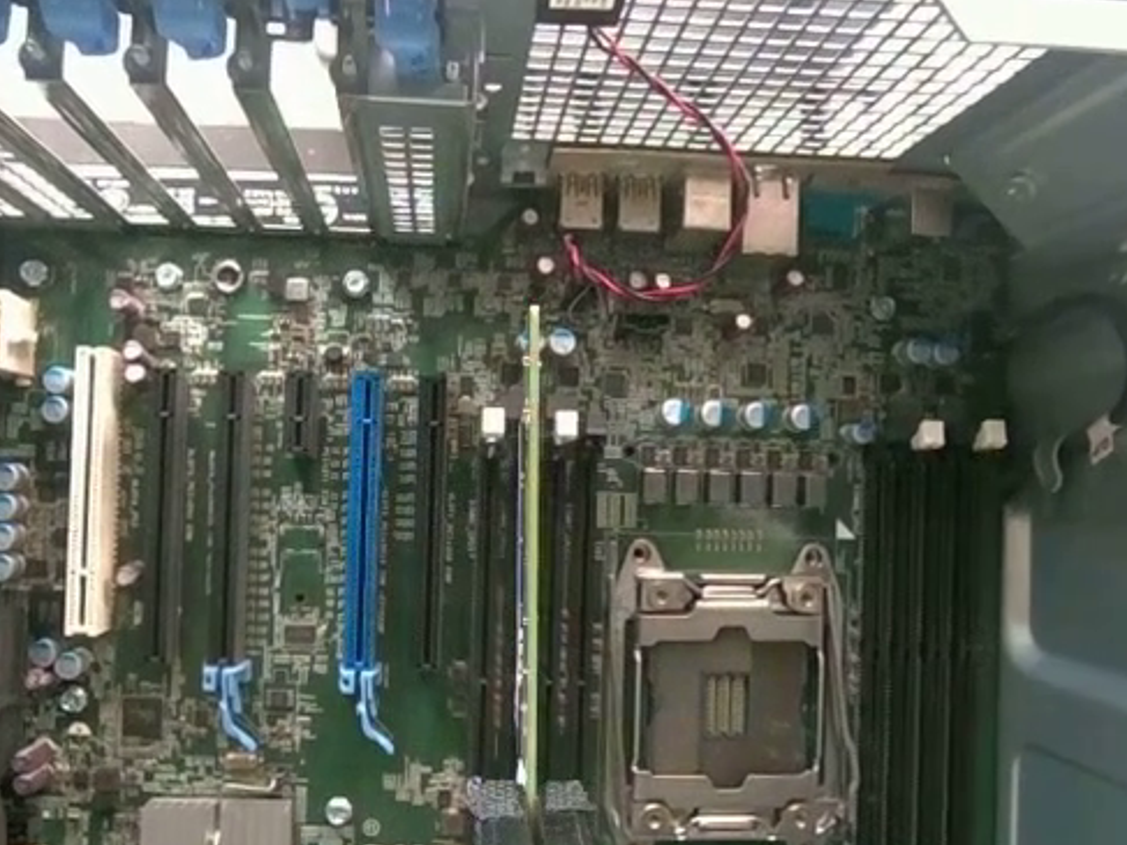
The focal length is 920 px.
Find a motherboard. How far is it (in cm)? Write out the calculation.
Location: (376, 464)
Edges: (33, 613), (960, 572)
Size in pixels = √((960 − 33)² + (613 − 572)²) = 928 px
Actual size ≈ 29.2 cm
Distance = focal length × actual size ÷ size in pixels = 920 × 29.2 ÷ 928 = 28.9 cm
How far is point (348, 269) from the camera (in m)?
0.288
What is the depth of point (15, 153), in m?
0.220
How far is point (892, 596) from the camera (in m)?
0.293
